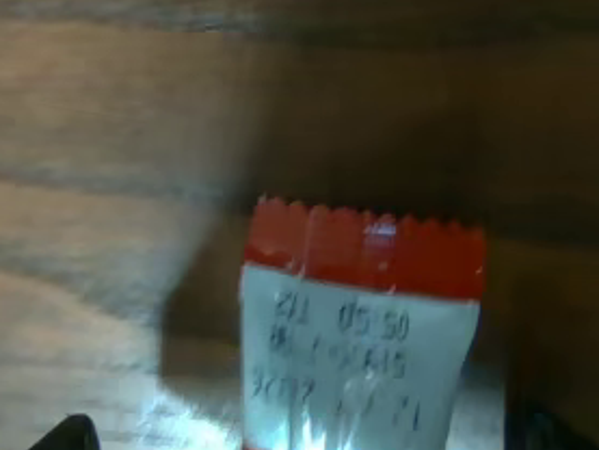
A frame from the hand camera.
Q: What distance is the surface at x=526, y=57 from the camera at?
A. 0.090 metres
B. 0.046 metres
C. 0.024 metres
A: A
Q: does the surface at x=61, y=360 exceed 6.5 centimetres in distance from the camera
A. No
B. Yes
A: B
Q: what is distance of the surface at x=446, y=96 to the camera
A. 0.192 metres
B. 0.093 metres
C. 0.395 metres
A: B
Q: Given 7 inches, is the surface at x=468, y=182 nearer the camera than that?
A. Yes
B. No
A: A
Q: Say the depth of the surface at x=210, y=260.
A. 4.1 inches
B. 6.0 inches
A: A
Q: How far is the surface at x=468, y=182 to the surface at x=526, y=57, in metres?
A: 0.018 metres
